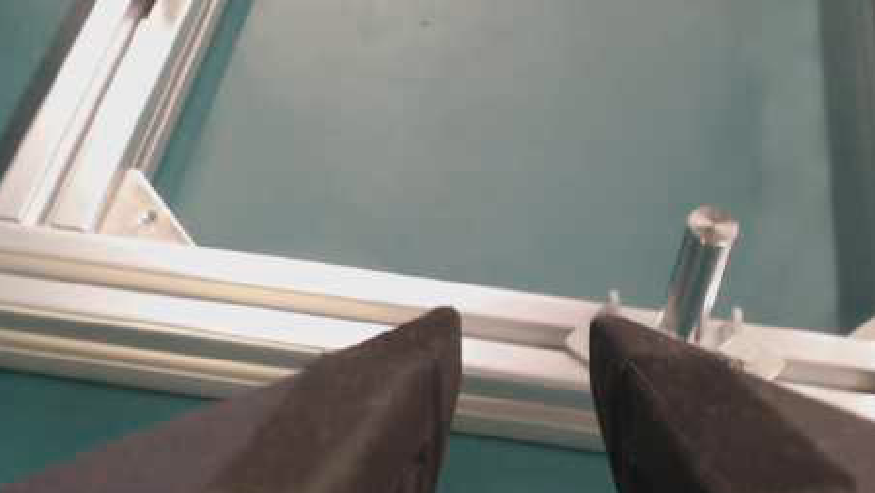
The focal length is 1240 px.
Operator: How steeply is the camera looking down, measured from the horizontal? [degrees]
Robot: 49 degrees
